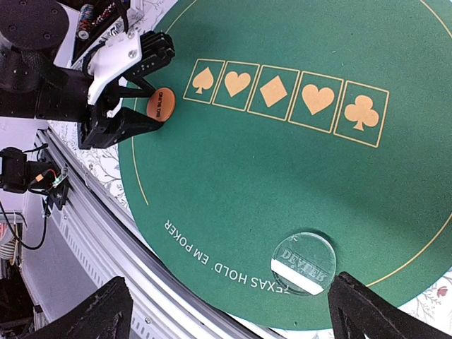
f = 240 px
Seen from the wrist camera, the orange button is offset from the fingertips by 8.3 cm left.
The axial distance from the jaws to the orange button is 24.2 cm.
